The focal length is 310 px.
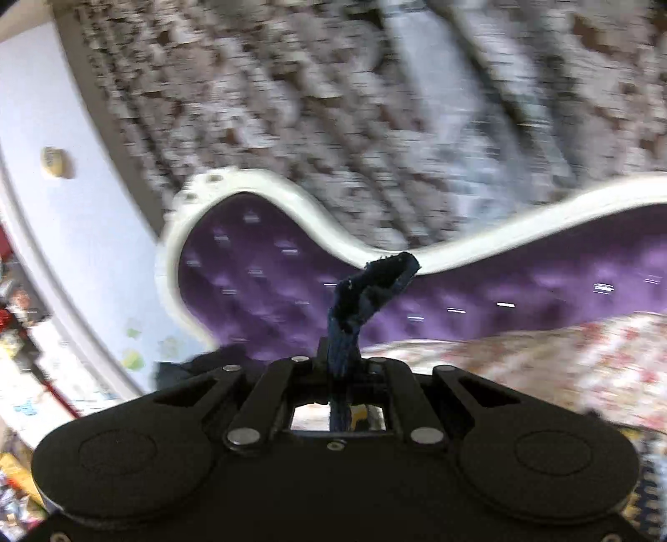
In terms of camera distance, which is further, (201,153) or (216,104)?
(201,153)

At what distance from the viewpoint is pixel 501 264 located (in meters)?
0.449

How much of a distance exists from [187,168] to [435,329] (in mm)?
702

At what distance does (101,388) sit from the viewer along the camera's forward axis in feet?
2.856

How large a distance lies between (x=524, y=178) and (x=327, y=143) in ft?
1.086

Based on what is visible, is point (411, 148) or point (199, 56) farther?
point (199, 56)

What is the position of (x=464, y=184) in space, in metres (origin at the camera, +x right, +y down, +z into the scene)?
(0.187, -0.131, 0.420)

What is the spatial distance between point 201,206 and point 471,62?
2.173 ft

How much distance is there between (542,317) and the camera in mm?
418

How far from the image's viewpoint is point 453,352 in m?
0.518

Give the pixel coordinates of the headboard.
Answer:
(271, 284)

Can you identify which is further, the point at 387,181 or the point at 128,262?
the point at 128,262

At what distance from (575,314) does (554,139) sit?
267 mm

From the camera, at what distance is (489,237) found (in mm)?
458

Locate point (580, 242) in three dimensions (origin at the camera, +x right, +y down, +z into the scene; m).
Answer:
(0.352, -0.045, 0.348)

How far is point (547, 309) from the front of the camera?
1.344 feet

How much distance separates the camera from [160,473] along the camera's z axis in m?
0.040

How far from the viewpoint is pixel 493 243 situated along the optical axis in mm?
455
